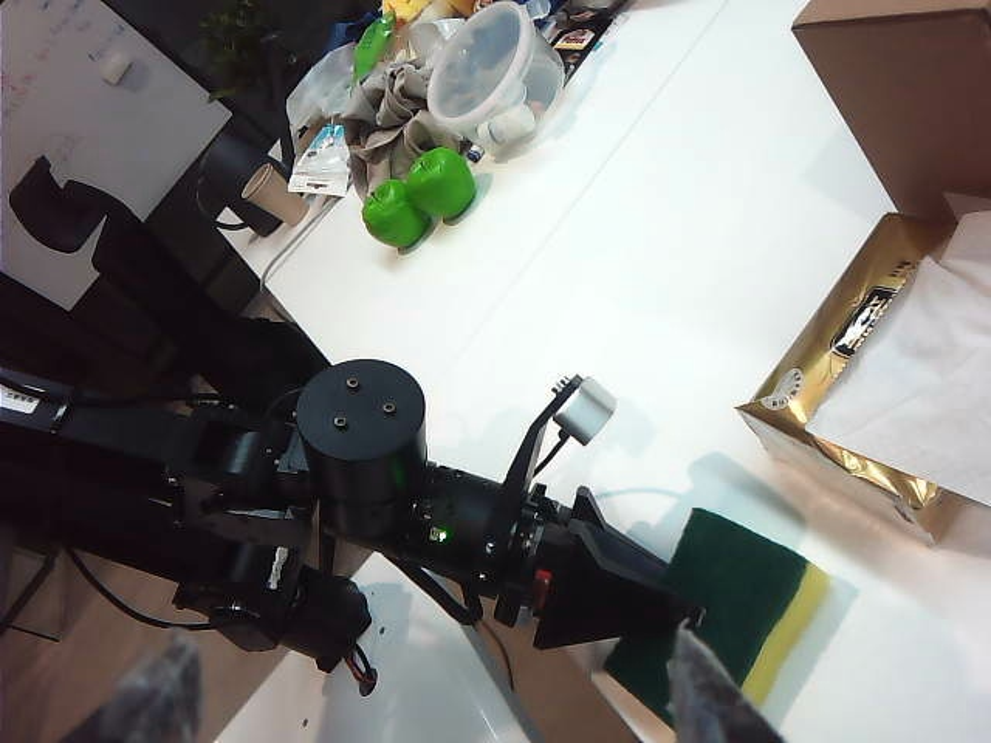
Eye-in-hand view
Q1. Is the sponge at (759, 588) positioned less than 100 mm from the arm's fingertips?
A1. no

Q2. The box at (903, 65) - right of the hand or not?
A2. yes

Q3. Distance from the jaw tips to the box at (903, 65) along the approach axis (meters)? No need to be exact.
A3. about 0.25 m

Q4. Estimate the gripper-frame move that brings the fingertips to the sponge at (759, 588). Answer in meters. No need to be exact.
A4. right by 0.13 m, down by 0.19 m, forward by 0.18 m

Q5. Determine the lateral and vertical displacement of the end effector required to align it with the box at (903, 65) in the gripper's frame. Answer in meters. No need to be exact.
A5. right by 0.17 m, up by 0.04 m

